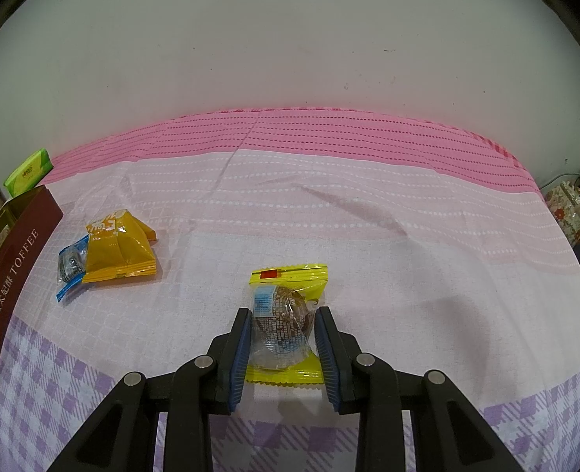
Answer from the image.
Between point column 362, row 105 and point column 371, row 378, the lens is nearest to point column 371, row 378.
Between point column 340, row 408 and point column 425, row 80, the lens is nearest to point column 340, row 408.
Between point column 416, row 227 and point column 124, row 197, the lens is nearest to point column 416, row 227.
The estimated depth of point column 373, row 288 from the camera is 0.125 m.
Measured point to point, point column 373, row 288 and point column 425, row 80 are 0.331 m apart.
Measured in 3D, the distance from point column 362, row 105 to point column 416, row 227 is 0.241 m.
